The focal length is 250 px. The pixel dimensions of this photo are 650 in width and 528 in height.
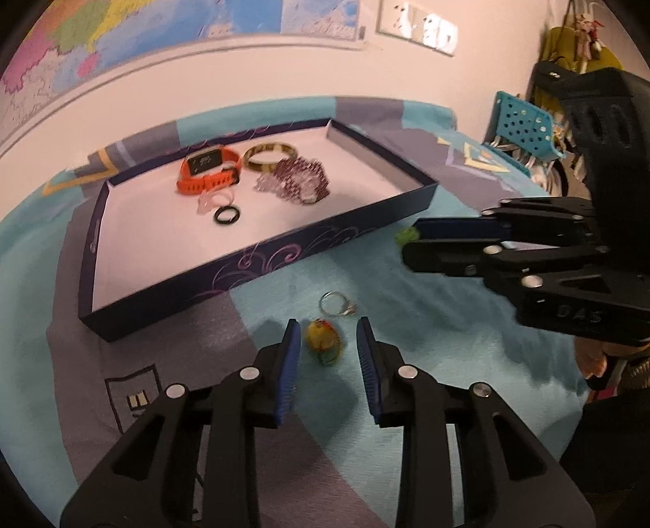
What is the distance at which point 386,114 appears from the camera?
42.2 cm

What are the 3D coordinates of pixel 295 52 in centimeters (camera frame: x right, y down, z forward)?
(-4.8, -31.9, 27.6)

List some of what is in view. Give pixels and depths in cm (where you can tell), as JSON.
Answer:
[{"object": "yellow-orange glass-like ring", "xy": [323, 341]}, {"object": "dark blue shallow box", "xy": [260, 266], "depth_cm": 15.2}]

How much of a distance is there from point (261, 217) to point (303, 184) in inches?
2.04

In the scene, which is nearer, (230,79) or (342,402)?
(342,402)

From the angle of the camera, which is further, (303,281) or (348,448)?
(303,281)

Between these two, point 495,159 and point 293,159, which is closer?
point 293,159

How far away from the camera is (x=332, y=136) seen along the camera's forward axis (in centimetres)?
30.9

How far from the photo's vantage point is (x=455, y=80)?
454mm

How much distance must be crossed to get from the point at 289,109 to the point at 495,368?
1.322 ft

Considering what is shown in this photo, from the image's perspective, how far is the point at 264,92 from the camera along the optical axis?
0.305 m

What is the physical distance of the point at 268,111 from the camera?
314mm

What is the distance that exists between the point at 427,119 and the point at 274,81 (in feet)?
1.209

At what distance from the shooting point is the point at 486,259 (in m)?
0.093

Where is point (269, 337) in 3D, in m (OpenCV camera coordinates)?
(-0.033, 0.043, 0.134)

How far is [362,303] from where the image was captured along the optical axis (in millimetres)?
155

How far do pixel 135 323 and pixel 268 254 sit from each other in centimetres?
9.8

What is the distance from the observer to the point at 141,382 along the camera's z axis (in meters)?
0.101
